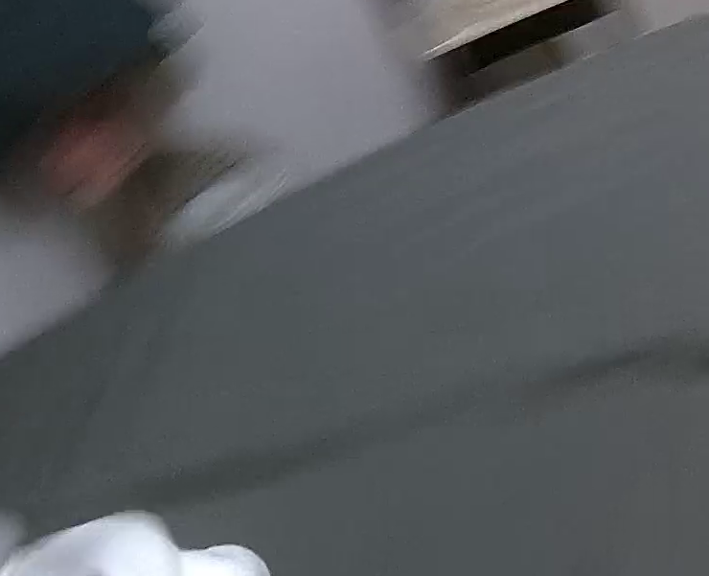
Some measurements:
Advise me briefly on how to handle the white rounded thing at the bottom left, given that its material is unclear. Gently, with a light grip.
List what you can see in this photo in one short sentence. There's a large grey surface with a dark streak across it, a white rounded object at the bottom left, and blurry white, reddish and brown shapes in the background.
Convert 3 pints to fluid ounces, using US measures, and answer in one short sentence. Three US pints is 48 US fluid ounces.
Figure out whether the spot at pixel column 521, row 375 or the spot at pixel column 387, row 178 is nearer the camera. The spot at pixel column 521, row 375.
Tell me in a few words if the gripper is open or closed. Can't tell from this view.
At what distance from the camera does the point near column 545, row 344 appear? Close to 37.0 centimetres.
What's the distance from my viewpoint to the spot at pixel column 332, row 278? Roughly 53.6 centimetres from the viewpoint.
